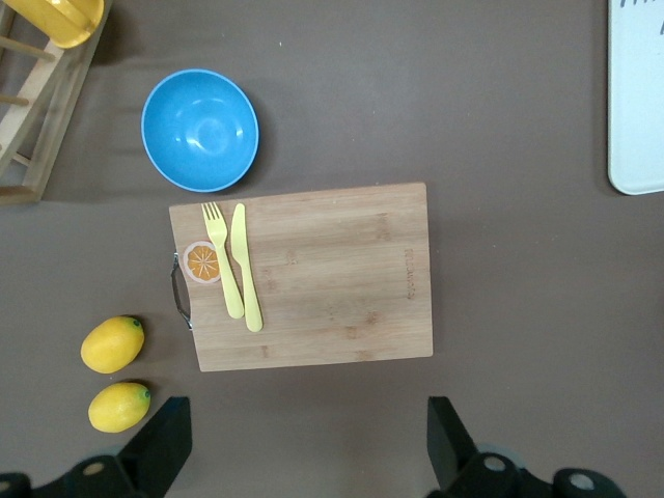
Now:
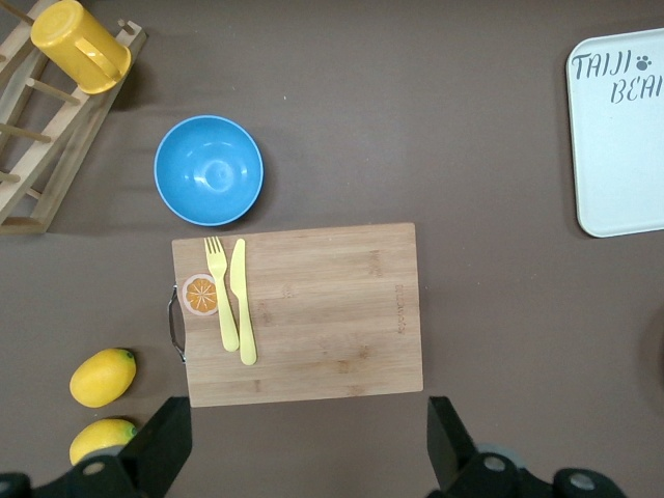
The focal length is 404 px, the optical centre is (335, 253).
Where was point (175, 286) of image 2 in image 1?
[176, 254]
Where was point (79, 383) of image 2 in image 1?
[89, 351]
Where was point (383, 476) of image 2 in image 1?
[392, 435]
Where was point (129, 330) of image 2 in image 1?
[134, 298]
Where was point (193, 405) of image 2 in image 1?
[203, 370]
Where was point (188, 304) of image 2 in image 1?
[190, 272]
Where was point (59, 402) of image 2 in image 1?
[72, 369]
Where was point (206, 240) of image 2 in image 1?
[204, 205]
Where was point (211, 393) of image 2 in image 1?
[219, 359]
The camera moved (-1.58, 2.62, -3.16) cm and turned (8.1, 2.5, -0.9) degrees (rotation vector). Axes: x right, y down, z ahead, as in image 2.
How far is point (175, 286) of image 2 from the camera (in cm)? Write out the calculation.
In image 1: (176, 254)
Lens distortion: small
Corrected for the turn = (176, 254) rotated by (-8.1, -2.5, 0.9) degrees = (153, 309)
Shift in y = 309 − 286 = 23 px
Pixels from centre = 309 − 253 = 56 px
Depth = (focal length × move down − pixels from centre × move ahead) / shift = (404 × 2.62 − 56 × (-3.16)) / 23 = (1058.48 − (-176.96)) / 23 = 1235.44 / 23 = 53.7 cm
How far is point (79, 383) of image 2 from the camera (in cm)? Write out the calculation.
In image 1: (89, 351)
Lens distortion: small
Corrected for the turn = (89, 351) rotated by (-8.1, -2.5, 0.9) degrees = (50, 414)
Shift in y = 414 − 383 = 31 px
Pixels from centre = 414 − 253 = 161 px
Depth = (focal length × move down − pixels from centre × move ahead) / shift = (404 × 2.62 − 161 × (-3.16)) / 31 = (1058.48 − (-508.76)) / 31 = 1567.24 / 31 = 50.6 cm
